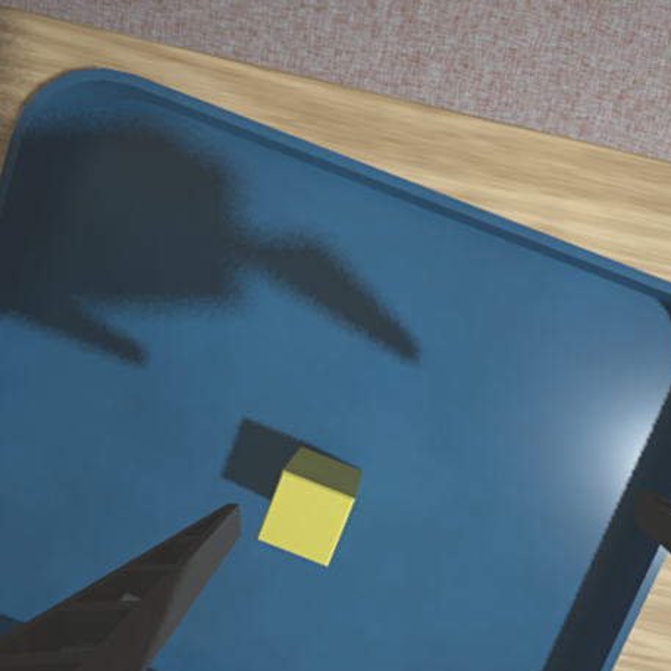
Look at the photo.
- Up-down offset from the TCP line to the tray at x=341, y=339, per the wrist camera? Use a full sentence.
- To bring the jaws onto the tray vertically in the wrist view, the gripper should travel 4.4cm up.
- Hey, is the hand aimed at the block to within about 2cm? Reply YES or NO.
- NO
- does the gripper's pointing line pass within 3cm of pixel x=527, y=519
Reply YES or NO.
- NO
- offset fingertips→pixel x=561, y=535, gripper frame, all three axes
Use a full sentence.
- The end effector reaches pixel x=561, y=535 with its fingertips after moving 6.3cm right, 4.5cm down and 7.2cm forward.
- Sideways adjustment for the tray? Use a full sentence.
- To be in line with the tray, the fingertips should slide 3.6cm left.
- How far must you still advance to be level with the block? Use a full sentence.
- Moving straight along its axis, the tool tip reaches the level of the block after 4.5cm.
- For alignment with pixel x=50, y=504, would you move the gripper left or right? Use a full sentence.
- With respect to the fingers, pixel x=50, y=504 is located on the left.
